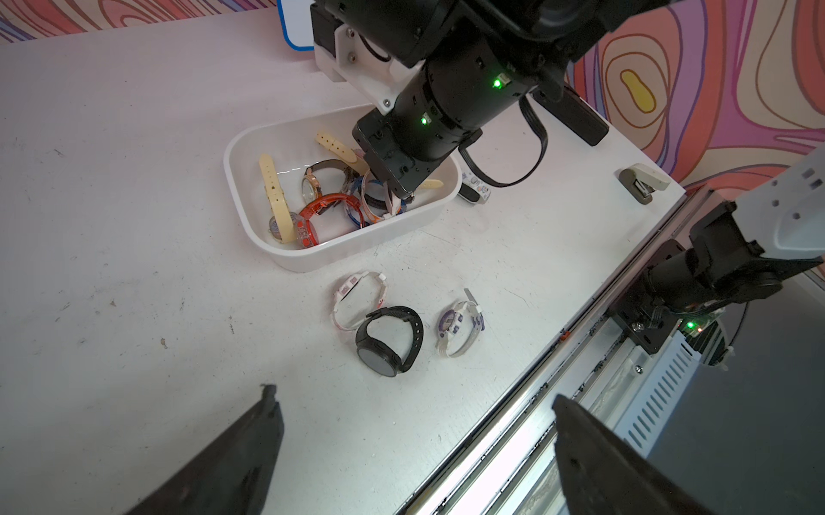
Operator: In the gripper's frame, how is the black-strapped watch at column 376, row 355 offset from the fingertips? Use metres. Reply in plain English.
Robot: Go 0.03 m to the left, 0.10 m down and 0.13 m forward.
